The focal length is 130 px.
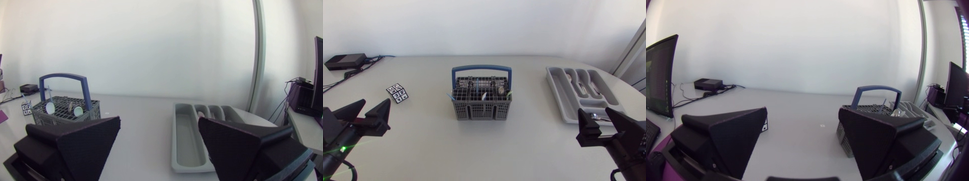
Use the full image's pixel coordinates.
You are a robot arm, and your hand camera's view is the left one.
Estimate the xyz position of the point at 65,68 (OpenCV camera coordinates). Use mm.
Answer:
(-747, -162, 768)

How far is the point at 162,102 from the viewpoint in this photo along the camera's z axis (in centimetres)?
73.5

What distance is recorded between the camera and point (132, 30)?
71.8 cm

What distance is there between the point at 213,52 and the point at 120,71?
2.060 feet

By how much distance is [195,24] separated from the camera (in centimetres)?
70.9

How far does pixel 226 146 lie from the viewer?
0.204ft

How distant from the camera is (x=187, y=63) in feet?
2.537

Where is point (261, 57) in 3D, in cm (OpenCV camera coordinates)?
(54.6, -17.6, 51.5)

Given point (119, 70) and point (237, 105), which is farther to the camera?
point (237, 105)

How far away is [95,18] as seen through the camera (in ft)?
2.245

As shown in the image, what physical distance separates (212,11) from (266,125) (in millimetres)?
760

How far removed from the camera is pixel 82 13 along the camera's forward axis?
0.664 metres

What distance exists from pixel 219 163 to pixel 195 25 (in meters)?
0.812

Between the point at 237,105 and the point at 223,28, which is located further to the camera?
the point at 237,105

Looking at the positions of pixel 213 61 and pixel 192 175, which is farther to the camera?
pixel 213 61

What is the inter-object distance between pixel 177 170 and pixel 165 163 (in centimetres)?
5.9

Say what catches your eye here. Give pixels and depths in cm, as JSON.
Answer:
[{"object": "drawer tray", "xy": [188, 144], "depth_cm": 36.7}]

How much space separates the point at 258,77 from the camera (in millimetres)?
548
